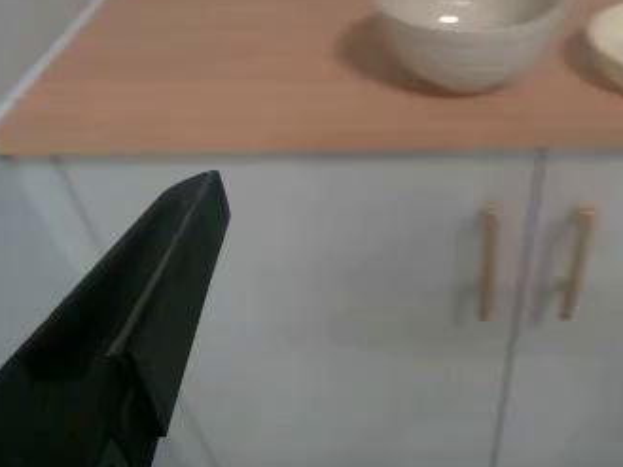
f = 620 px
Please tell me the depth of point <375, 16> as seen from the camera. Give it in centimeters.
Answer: About 56.3 centimeters
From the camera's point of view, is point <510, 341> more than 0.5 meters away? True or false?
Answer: True
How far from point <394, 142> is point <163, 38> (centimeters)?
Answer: About 25.4 centimeters
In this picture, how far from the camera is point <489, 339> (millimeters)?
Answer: About 620 millimeters
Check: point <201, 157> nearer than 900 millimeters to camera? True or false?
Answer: True
